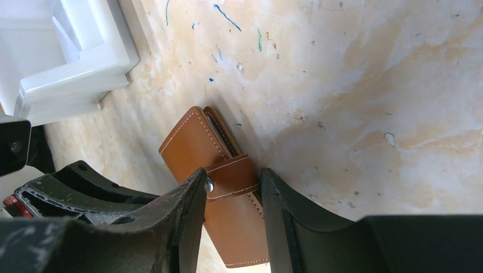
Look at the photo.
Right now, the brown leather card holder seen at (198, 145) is 32 mm from the gripper tips.
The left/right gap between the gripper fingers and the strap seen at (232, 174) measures 2 mm to the left.
